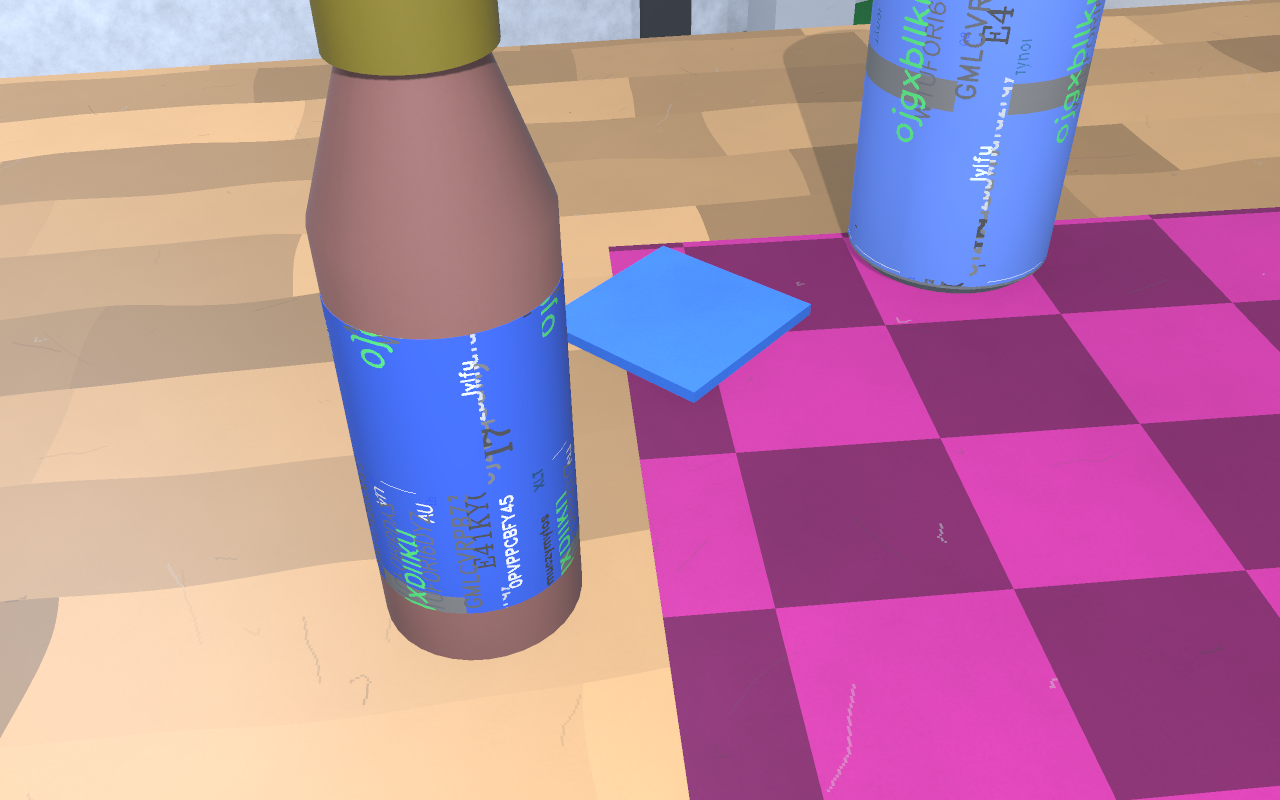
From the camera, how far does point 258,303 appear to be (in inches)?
14.51

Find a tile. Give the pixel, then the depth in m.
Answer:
(680, 321), 0.349 m

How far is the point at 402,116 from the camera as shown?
183 millimetres

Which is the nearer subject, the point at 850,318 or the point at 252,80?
the point at 850,318

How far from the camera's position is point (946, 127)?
1.088 feet

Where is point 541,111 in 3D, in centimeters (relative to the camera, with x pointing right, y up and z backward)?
(-4.2, 12.4, -49.0)

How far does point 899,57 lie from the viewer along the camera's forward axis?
0.331 m

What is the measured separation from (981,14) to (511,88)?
25.3 centimetres

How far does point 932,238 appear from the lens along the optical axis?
0.353 metres

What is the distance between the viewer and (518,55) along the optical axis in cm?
54.4

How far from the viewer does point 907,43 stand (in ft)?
1.072

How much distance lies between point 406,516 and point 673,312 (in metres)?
0.148

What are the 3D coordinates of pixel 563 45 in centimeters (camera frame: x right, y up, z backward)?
(-3.7, 17.2, -55.4)

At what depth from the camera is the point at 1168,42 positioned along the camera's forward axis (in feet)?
1.789

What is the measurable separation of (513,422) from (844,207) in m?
0.236

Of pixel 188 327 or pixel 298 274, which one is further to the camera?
pixel 298 274

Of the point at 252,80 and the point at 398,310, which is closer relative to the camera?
the point at 398,310

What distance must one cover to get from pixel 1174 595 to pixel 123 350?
0.300 meters
